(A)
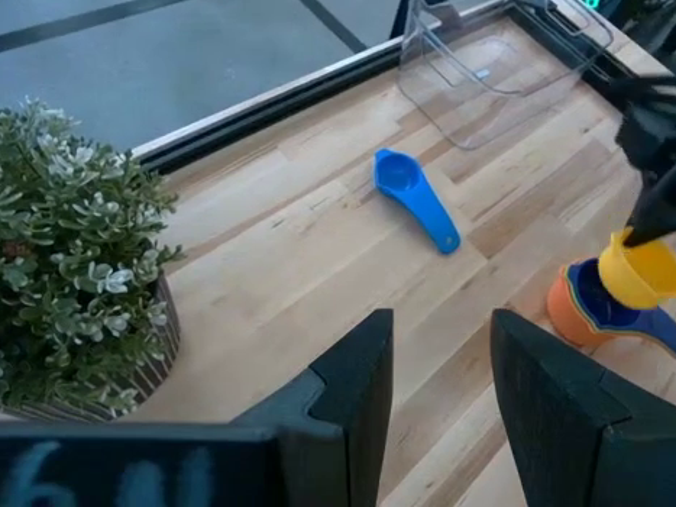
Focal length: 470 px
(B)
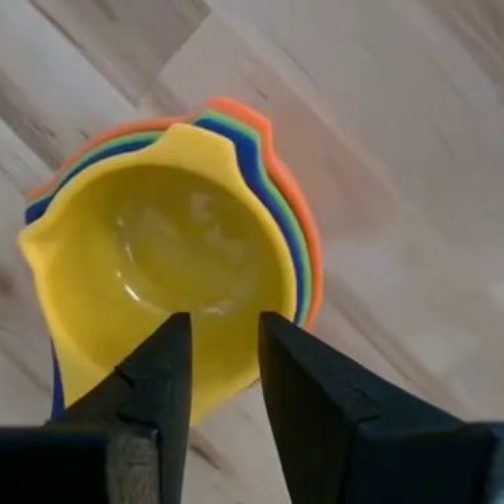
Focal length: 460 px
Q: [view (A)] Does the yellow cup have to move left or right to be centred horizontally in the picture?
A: Left.
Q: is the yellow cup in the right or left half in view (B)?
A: Left.
